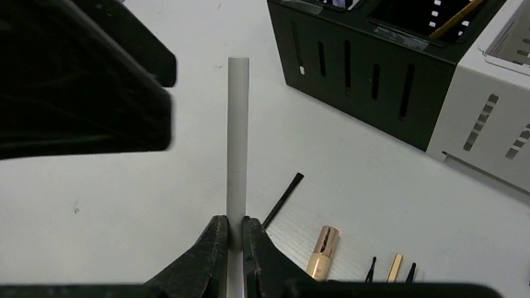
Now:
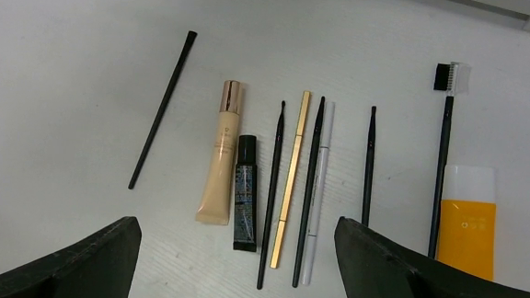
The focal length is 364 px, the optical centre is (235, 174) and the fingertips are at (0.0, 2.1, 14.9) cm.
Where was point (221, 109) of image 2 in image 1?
[315, 250]
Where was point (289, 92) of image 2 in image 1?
[381, 251]
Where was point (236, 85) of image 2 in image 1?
[334, 232]
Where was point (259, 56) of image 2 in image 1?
[357, 211]
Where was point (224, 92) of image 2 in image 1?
[321, 235]
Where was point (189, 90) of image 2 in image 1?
[286, 223]
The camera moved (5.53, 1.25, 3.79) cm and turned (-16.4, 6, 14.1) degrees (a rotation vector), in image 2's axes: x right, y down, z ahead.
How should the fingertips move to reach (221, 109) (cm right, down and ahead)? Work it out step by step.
In image 1: (315, 250)
Lens distortion: small
Corrected for the turn = (315, 250) rotated by (16.4, -6, -14.1) degrees = (278, 129)
Disparity in x = 278 − 221 = 57 px
Pixels from centre = 278 − 235 = 43 px
Depth = (focal length × move right − pixels from centre × move ahead) ÷ disparity = (364 × 5.53 − 43 × 3.79) ÷ 57 = (2012.92 − 162.97) ÷ 57 = 1849.95 ÷ 57 = 32.5 cm
Right of the camera = (x − centre x) × depth ÷ focal length = (221 − 235) × 32.5 ÷ 364 = -1.2 cm
Down from the camera = (y − centre y) × depth ÷ focal length = (109 − 174) × 32.5 ÷ 364 = -5.8 cm
Offset = (right, down, depth) − fingertips = (-1.2, -5.8, 32.5) − (0.0, 2.1, 14.9) = (-1.2, -7.9, 17.6) cm
Between the fingers? no
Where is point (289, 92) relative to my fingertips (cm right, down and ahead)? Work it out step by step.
In image 1: (381, 251)
Lens distortion: small
Corrected for the turn = (381, 251) rotated by (16.4, -6, -14.1) degrees = (339, 114)
Disparity in x = 339 − 289 = 50 px
Pixels from centre = 339 − 235 = 104 px
Depth = (focal length × move right − pixels from centre × move ahead) ÷ disparity = (364 × 5.53 − 104 × 3.79) ÷ 50 = (2012.92 − 394.16) ÷ 50 = 1618.76 ÷ 50 = 32.4 cm
Right of the camera = (x − centre x) × depth ÷ focal length = (289 − 235) × 32.4 ÷ 364 = 4.8 cm
Down from the camera = (y − centre y) × depth ÷ focal length = (92 − 174) × 32.4 ÷ 364 = -7.3 cm
Offset = (right, down, depth) − fingertips = (4.8, -7.3, 32.4) − (0.0, 2.1, 14.9) = (4.8, -9.4, 17.5) cm
Between the fingers? no
